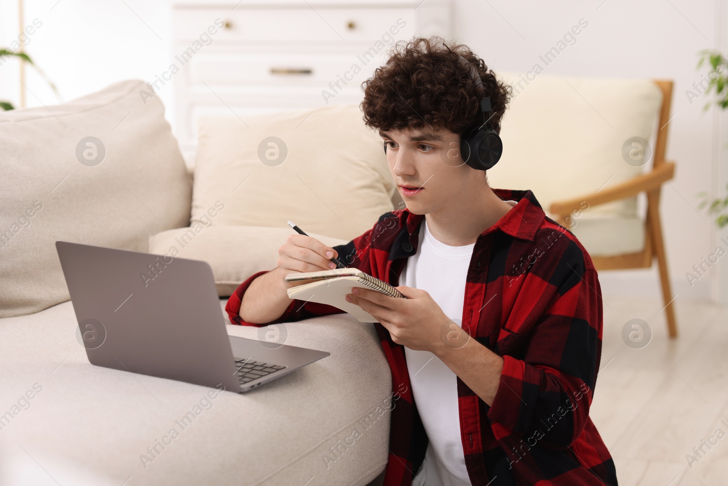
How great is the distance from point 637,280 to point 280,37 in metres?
2.18

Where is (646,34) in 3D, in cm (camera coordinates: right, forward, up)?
(136, 304, 100)

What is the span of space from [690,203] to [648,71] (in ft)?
2.19

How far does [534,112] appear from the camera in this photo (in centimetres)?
263

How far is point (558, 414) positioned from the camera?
89 centimetres

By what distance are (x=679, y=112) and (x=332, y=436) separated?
2.79 meters

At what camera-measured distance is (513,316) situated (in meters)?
0.96

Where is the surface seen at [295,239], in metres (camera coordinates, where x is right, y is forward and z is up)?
(-0.11, 1.02, 0.01)

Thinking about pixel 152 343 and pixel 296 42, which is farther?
pixel 296 42

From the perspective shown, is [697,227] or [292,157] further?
[697,227]

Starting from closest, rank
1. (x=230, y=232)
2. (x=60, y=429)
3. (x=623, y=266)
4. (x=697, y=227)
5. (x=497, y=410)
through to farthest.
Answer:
(x=60, y=429) → (x=497, y=410) → (x=230, y=232) → (x=623, y=266) → (x=697, y=227)

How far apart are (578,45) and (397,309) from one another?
272 cm

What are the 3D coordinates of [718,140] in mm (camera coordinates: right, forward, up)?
(1668, 2975, 483)

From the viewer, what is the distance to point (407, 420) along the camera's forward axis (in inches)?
41.0

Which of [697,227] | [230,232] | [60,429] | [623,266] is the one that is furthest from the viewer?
[697,227]

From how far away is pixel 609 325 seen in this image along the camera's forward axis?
2727 millimetres

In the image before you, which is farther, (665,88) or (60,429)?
(665,88)

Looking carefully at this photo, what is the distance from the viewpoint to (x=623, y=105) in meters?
2.53

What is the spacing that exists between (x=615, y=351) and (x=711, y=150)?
1.22 m

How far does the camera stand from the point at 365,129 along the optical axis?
1.63 meters

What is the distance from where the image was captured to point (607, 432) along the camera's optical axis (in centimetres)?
177

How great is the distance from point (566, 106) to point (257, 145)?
5.01 ft

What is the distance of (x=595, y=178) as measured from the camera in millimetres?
2535
